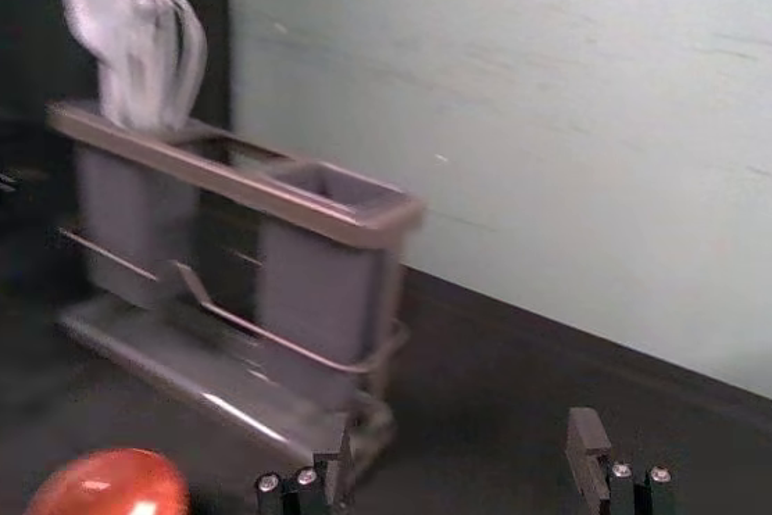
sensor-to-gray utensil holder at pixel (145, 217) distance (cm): 33
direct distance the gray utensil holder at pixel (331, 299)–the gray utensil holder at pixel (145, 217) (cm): 14
